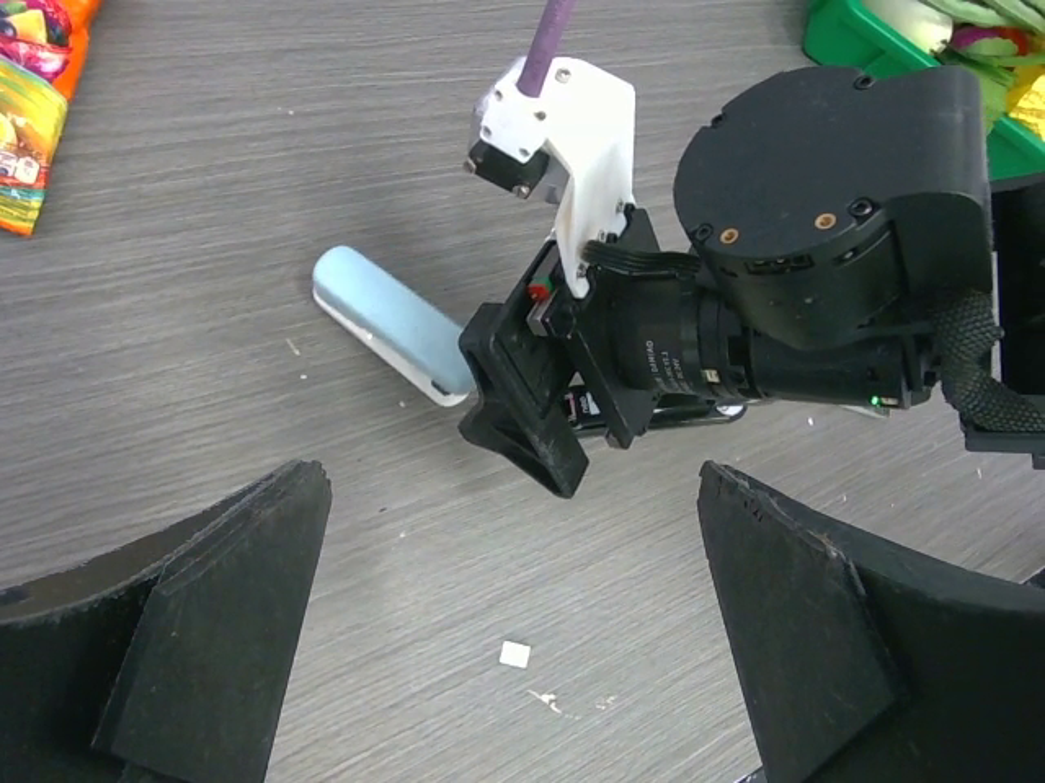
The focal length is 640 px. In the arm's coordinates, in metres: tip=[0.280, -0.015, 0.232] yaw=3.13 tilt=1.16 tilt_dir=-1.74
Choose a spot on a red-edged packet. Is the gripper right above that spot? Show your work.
Red-edged packet: at (44, 33)
Spot straight below the gripper: (373, 523)
Error right in the image ≈ -0.176 m
Error up in the image ≈ 0.227 m
Image right, in the arm's axes = (cos(yaw), sin(yaw)) = (cos(3.13), sin(3.13)) = (-1.000, 0.012)
Image up, in the arm's axes = (-sin(yaw), cos(yaw)) = (-0.012, -1.000)
Move = error right × image right + error up × image up = -0.176 × (-1.000, 0.012) + 0.227 × (-0.012, -1.000) = (0.173, -0.229) m
New position = tip + move = (0.280, -0.015) + (0.173, -0.229) = (0.453, -0.244) m
Distance to move = √(0.173² + (-0.229)²) = 0.287 m
Lined up (within 0.02 m)? 0.287 ≥ 0.02, so no
